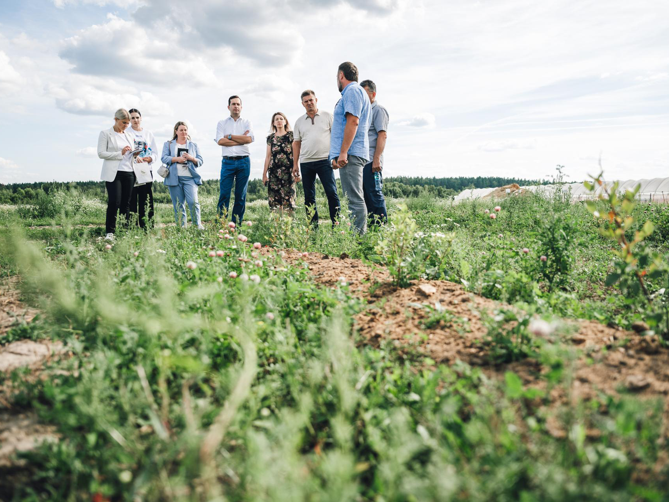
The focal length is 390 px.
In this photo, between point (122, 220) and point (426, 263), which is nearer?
point (426, 263)

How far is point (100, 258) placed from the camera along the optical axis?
3.60m

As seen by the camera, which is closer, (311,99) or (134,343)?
(134,343)

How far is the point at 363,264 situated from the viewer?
13.0 ft

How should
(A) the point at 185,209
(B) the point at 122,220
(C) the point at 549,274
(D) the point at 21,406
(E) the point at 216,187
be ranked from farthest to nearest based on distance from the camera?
(E) the point at 216,187 > (A) the point at 185,209 > (B) the point at 122,220 > (C) the point at 549,274 > (D) the point at 21,406

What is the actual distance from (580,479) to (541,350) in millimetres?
603

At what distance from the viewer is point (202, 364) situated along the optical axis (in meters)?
1.79

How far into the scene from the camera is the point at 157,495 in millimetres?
1357

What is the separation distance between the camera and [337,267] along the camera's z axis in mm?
3834

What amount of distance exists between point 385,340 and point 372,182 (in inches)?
159

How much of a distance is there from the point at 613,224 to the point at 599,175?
335mm

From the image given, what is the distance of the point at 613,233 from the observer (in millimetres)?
2320

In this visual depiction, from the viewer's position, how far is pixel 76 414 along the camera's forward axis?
1633mm

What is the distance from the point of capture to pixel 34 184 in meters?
32.0

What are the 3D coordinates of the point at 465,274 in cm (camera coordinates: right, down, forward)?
(119, 22, 353)

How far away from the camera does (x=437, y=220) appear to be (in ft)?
30.2

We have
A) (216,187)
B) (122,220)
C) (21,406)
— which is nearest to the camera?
(21,406)

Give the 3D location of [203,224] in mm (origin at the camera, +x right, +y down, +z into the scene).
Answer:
(-2477, -501, 7348)

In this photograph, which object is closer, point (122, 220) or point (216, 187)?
point (122, 220)

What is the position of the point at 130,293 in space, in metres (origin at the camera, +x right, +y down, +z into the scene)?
(-1.42, 0.30, 2.71)

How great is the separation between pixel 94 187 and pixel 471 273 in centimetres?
3408

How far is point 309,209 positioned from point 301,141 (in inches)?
55.3

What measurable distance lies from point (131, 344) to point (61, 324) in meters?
0.61
